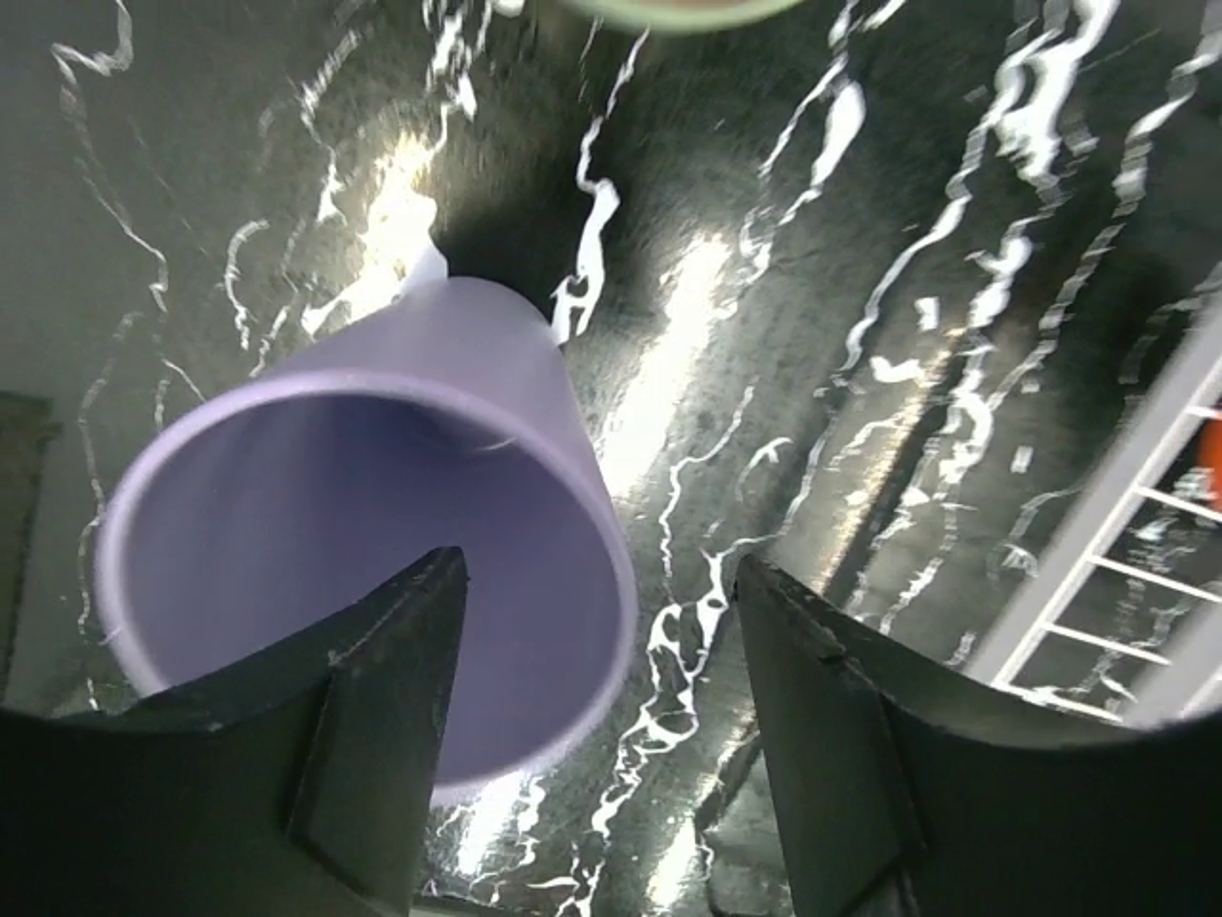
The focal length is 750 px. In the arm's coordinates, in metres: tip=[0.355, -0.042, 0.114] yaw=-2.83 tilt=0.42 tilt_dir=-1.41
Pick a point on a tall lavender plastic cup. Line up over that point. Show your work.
Tall lavender plastic cup: at (422, 430)
Going straight down, the gripper lands at: (604, 562)
Offset right in the picture ≈ -0.054 m
Offset up in the picture ≈ -0.014 m, ignoring height (the point only appears above the landing spot because of the viewpoint)
Picture right, in the arm's axes = (cos(yaw), sin(yaw)) = (cos(-2.83), sin(-2.83)) = (-0.952, -0.307)
Picture up, in the arm's axes = (-sin(yaw), cos(yaw)) = (0.307, -0.952)
Move = offset right × picture right + offset up × picture up = -0.054 × (-0.952, -0.307) + (-0.014) × (0.307, -0.952) = (0.047, 0.030) m
Target = tip + move = (0.355, -0.042) + (0.047, 0.030) = (0.402, -0.012) m
Distance to move = √(0.047² + 0.030²) = 0.056 m
Lined up before moving (within 0.02 m)? 0.056 ≥ 0.02, so no
